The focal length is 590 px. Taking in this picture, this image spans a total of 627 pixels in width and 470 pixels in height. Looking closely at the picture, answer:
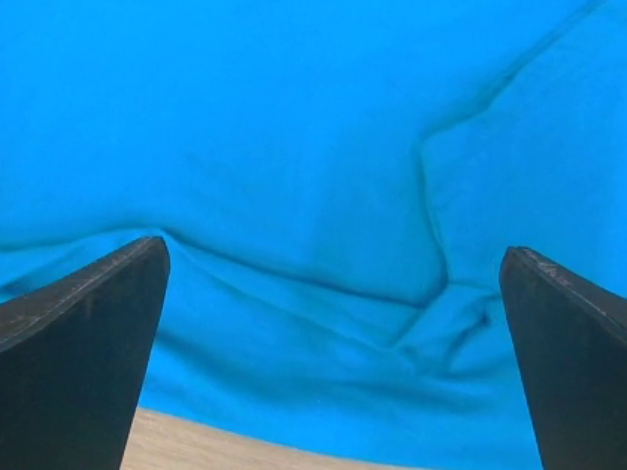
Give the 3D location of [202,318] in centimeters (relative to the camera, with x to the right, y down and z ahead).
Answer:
(-6.3, 4.7, 34.1)

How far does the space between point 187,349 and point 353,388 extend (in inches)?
3.82

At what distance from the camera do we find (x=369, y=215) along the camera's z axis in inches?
12.85

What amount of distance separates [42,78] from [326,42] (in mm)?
192

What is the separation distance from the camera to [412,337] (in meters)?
0.31

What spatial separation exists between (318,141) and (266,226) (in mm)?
58

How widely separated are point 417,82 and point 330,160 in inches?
2.64

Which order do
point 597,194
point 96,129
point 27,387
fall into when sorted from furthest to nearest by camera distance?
point 96,129, point 597,194, point 27,387

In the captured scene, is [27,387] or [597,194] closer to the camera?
[27,387]

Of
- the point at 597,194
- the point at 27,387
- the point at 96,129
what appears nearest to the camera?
the point at 27,387

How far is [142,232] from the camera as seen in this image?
1.165 ft

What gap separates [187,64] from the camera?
364 millimetres

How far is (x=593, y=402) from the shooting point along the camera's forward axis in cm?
9.7

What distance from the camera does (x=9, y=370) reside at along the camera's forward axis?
0.279 ft

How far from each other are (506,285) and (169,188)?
0.828 ft

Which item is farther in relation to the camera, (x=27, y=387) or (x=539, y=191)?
(x=539, y=191)

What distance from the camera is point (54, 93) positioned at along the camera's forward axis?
383 mm

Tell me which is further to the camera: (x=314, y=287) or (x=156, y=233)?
(x=156, y=233)

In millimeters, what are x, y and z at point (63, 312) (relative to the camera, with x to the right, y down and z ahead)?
(-42, 13, 100)

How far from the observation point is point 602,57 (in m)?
0.31

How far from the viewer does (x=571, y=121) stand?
0.31 meters

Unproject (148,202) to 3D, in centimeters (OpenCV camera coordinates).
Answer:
(-10.0, -2.0, 35.8)

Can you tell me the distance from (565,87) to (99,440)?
0.29 m
